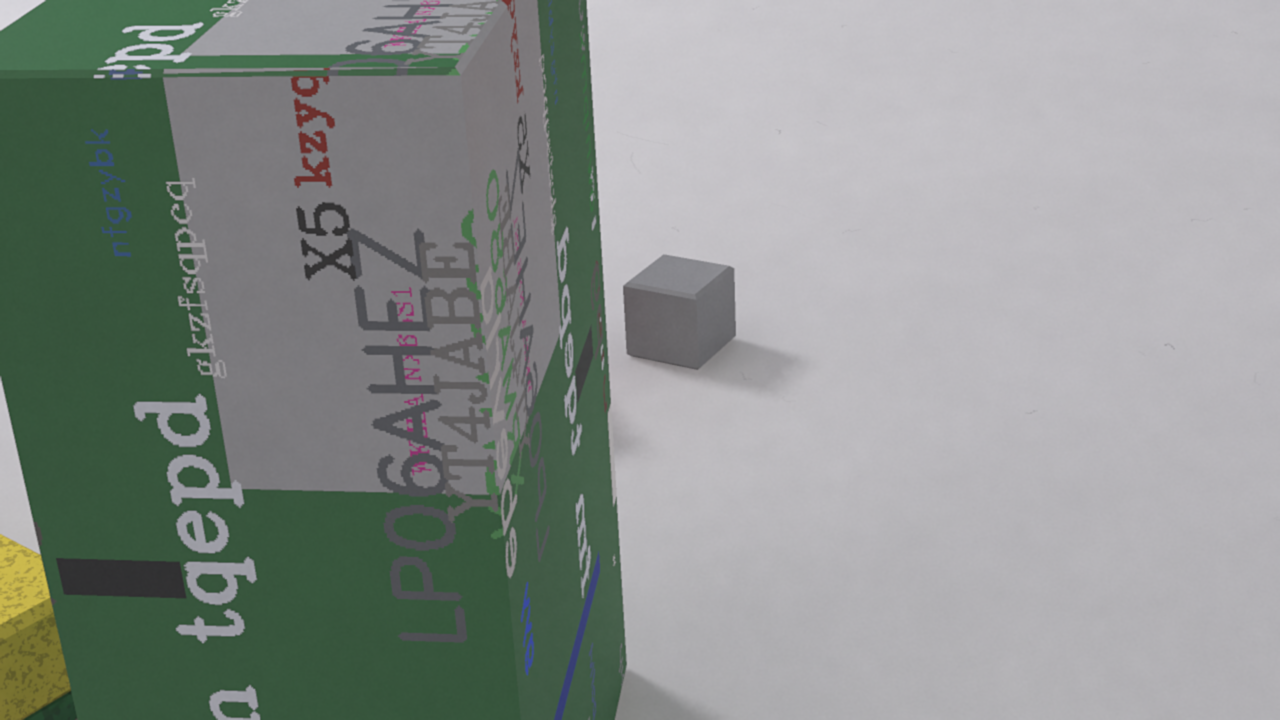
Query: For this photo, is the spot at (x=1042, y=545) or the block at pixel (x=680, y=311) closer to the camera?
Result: the spot at (x=1042, y=545)
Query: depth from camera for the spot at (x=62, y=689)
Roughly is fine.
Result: about 36 cm
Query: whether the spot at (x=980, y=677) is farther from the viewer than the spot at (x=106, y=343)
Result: yes
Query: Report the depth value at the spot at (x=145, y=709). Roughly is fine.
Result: about 27 cm
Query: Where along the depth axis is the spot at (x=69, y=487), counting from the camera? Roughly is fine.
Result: about 25 cm
